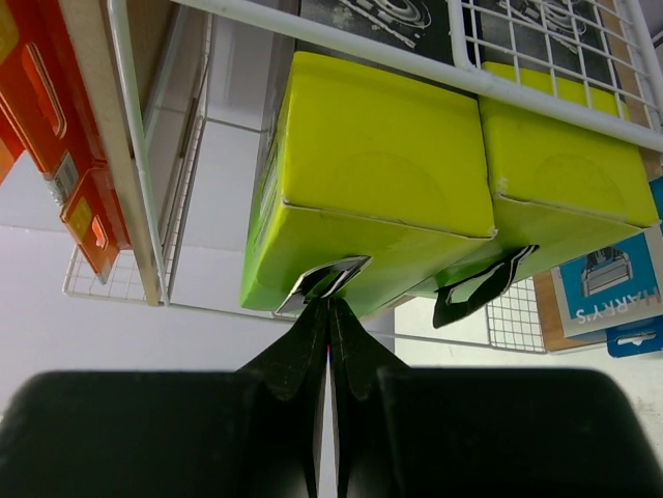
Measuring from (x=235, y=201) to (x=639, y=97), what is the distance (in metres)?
0.540

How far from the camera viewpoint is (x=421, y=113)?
10.3cm

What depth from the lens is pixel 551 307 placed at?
439 mm

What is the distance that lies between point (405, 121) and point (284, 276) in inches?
2.26

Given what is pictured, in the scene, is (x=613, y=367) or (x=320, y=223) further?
(x=613, y=367)

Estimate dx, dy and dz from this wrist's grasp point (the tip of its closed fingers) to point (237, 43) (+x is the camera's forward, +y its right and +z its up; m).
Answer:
(0.181, -0.072, 0.185)

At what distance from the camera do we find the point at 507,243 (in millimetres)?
123

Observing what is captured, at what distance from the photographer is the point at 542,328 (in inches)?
17.64

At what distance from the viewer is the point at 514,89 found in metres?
0.103

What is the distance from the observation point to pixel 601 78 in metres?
0.125

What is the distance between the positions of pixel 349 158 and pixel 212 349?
2.359ft

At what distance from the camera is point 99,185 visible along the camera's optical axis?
178 millimetres

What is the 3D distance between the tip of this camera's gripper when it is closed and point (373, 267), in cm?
3.9

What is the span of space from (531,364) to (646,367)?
13.1 centimetres

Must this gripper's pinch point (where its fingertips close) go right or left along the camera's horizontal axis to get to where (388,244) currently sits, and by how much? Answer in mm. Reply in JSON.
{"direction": "right", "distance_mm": 18}

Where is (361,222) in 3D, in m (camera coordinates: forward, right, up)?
(0.091, 0.007, 0.006)

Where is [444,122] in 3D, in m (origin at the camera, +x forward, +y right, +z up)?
(0.105, 0.030, 0.032)

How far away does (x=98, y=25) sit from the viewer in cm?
9.0

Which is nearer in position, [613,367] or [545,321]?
[613,367]

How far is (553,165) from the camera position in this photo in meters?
0.109

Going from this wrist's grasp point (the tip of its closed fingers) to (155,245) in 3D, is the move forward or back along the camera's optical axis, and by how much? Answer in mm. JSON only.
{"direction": "forward", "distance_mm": 63}

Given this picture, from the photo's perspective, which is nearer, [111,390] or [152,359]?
[111,390]

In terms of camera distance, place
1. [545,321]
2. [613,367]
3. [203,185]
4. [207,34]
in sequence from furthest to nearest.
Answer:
[203,185], [545,321], [613,367], [207,34]

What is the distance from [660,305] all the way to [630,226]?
0.254 m

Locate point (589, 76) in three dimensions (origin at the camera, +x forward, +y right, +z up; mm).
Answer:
(123, 79, 52)

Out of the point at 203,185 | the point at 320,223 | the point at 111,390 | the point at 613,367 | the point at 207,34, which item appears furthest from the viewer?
the point at 203,185

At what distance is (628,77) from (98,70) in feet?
0.518
